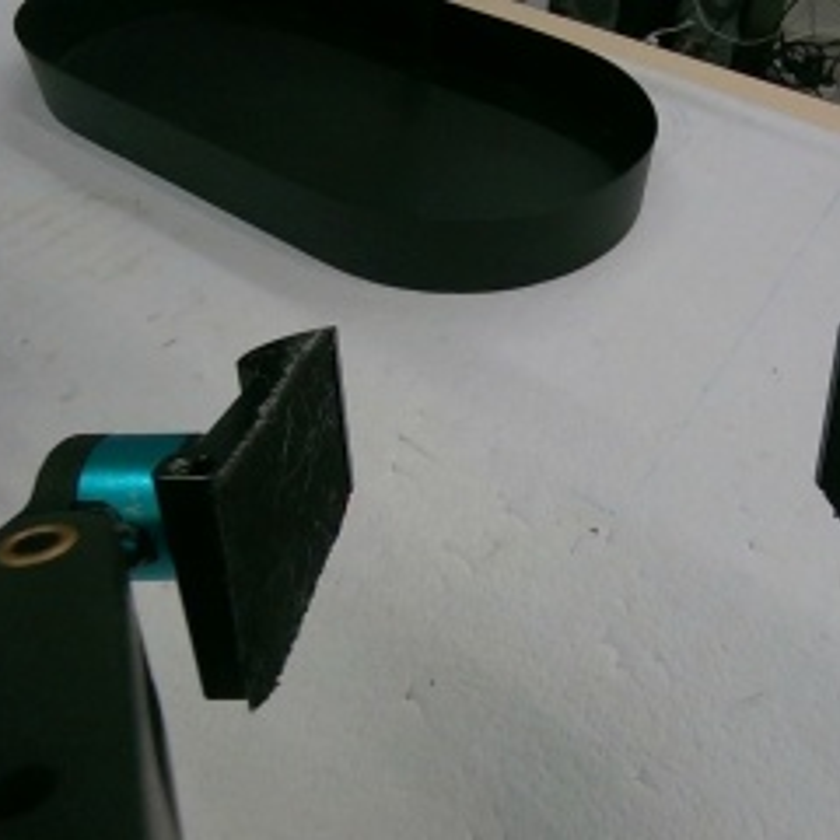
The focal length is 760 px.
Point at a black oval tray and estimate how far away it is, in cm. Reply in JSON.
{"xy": [414, 134], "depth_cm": 33.2}
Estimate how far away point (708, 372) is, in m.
0.24
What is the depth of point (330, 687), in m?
0.17
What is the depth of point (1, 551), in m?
0.07
